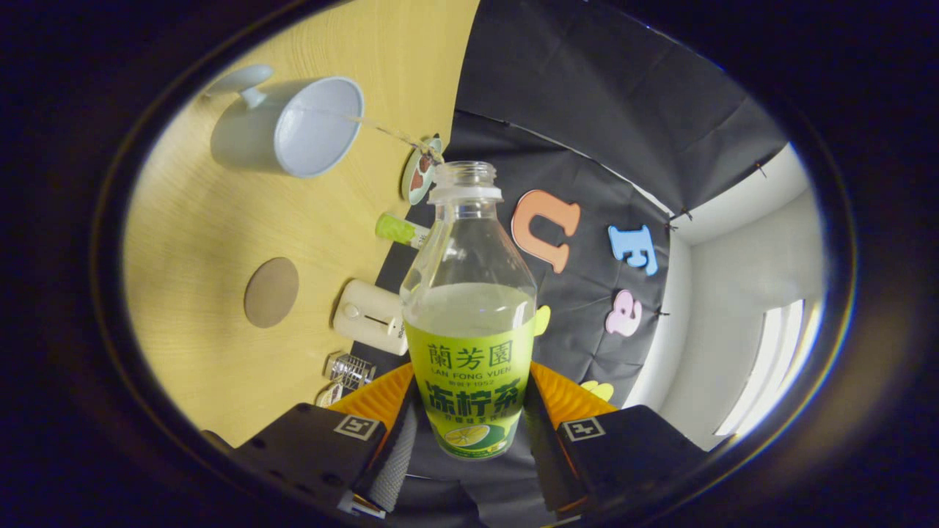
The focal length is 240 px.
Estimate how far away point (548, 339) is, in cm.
80.6
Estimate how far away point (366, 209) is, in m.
0.418
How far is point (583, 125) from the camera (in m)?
0.706
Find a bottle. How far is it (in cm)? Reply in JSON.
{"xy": [467, 287], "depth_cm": 9.4}
